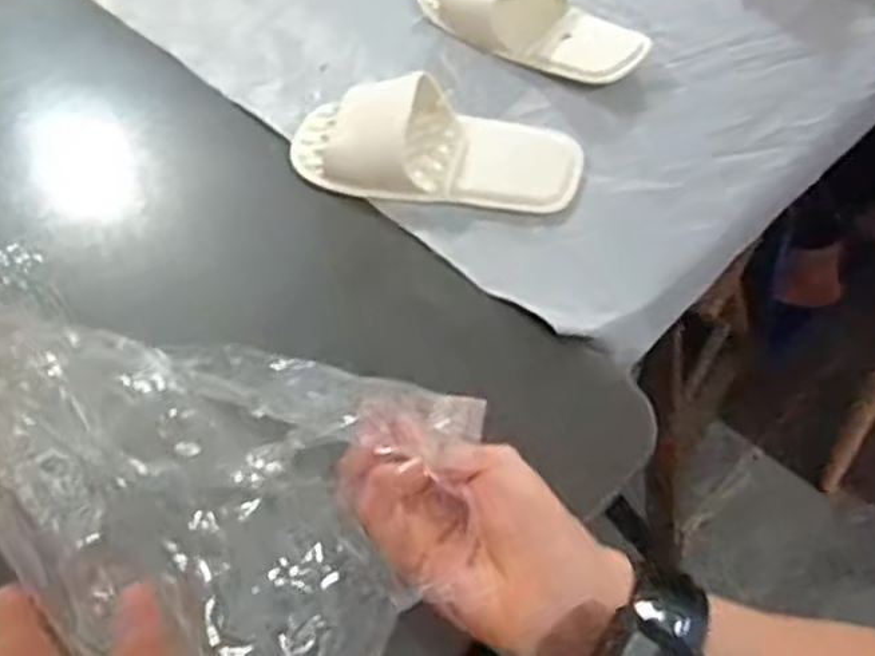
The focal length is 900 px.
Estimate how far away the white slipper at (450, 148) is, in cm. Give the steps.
Edge pixels: (297, 128), (584, 154)
Real size across the line of sight ≈ 22.5 cm
Size in the image = √((584 − 297)² + (154 − 128)²) = 288 px
Depth = focal length × real size ÷ size in the image = 900 × 22.5 ÷ 288 = 70.3 cm
